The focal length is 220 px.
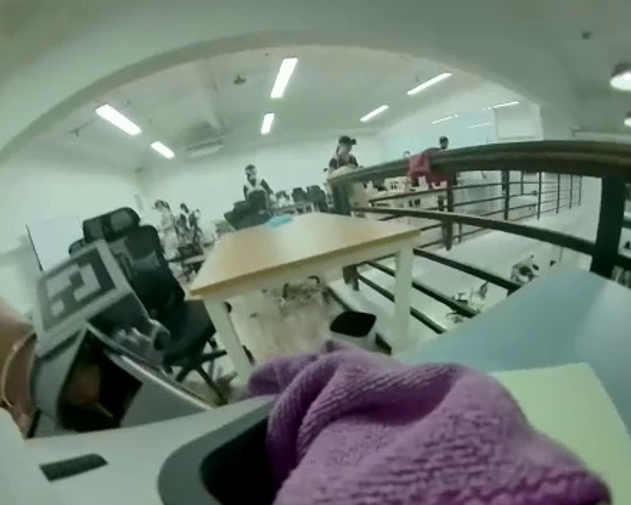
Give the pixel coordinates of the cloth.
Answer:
(426, 464)

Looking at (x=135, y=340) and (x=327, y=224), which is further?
(x=327, y=224)

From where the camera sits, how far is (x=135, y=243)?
1.057m

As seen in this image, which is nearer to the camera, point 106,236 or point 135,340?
point 135,340

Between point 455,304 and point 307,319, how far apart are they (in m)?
1.151

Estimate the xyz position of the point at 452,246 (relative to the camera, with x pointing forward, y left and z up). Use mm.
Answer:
(2417, -1636, 117)

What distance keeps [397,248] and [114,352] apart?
2.731ft

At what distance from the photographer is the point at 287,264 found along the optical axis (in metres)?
0.655

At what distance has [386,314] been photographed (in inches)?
54.09

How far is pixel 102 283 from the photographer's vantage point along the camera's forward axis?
0.104 metres

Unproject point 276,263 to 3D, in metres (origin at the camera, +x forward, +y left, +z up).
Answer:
(0.668, 0.123, -0.032)

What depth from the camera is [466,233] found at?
2452mm

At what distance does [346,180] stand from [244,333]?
140.5 cm

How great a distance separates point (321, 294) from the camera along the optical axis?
79.70 inches

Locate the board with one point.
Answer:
[584, 415]

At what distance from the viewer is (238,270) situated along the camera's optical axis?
66.5cm

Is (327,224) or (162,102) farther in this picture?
(162,102)

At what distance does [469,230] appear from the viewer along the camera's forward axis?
8.207ft

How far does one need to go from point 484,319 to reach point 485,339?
0.042m
